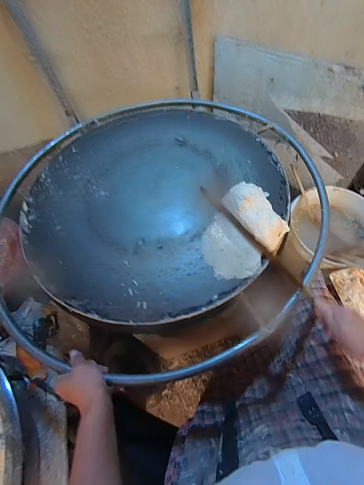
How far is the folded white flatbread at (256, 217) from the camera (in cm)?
51.8
